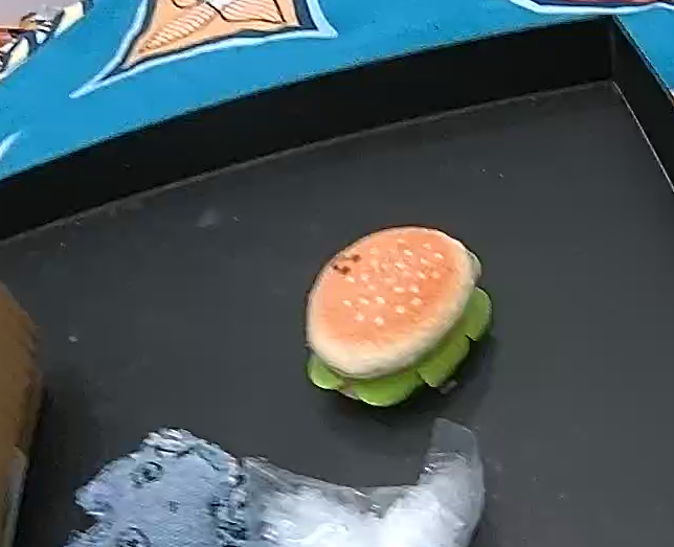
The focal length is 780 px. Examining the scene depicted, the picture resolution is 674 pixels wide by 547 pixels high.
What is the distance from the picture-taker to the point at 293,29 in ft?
1.520

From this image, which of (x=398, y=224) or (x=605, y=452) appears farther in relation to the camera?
(x=398, y=224)

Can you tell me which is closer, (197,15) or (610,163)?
(610,163)

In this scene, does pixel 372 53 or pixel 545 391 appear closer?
pixel 545 391

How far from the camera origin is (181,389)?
263 mm

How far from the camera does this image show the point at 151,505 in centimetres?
20.8

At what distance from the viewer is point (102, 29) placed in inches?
22.26

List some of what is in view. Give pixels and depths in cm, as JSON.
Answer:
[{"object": "black tray", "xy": [529, 180], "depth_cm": 28.9}]

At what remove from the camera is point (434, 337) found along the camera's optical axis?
21.8 cm

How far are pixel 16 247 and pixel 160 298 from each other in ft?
0.353

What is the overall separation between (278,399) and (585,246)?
0.116 m

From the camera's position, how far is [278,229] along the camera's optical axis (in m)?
0.307

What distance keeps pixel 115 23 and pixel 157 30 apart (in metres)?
0.062

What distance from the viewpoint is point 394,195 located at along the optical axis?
11.91 inches

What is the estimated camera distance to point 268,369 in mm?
258

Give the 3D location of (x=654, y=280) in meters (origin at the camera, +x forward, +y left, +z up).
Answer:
(0.241, -0.103, 0.000)

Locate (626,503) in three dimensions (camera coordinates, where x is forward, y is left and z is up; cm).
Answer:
(19.2, -7.8, -6.0)
